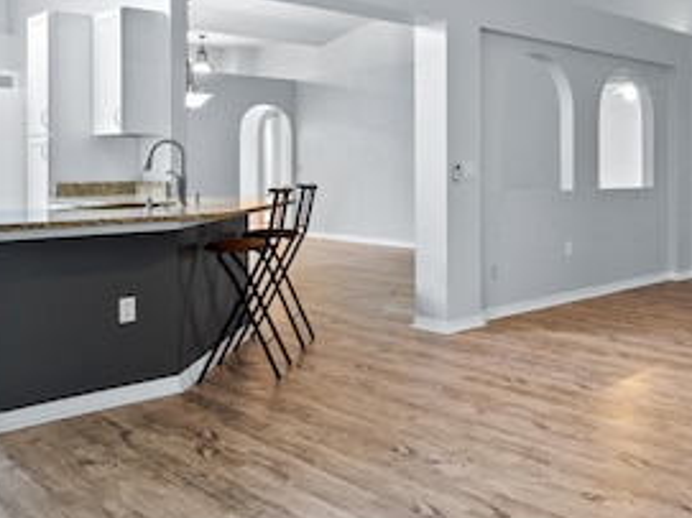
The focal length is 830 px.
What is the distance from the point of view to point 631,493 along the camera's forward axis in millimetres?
2820

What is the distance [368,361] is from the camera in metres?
4.81

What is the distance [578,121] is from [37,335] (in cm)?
420

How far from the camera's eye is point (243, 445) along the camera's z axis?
3.53 metres

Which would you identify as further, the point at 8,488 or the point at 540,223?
the point at 540,223

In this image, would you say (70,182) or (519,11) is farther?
(70,182)

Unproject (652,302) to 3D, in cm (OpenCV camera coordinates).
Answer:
(240, 35, 629)

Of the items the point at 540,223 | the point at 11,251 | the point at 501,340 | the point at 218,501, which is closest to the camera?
the point at 218,501

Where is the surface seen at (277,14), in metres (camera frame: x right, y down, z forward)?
(-0.78, -2.89, 9.90)

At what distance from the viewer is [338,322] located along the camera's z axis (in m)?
5.89

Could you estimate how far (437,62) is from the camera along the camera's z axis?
5246mm

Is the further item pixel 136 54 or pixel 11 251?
pixel 136 54

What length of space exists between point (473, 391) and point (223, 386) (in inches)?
49.2

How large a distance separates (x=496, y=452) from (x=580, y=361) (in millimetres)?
1531

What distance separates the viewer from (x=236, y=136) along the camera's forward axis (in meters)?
12.1

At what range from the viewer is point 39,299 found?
13.0 feet

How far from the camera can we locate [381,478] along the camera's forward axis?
3098 millimetres

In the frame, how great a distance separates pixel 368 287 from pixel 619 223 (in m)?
2.25

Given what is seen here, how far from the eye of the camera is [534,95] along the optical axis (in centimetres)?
787

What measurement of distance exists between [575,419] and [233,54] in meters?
10.2

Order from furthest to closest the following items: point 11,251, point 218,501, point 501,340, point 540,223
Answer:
point 540,223 > point 501,340 > point 11,251 > point 218,501

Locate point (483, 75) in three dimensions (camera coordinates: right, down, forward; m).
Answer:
(0.94, -1.26, 5.54)

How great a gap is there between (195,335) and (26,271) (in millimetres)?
964
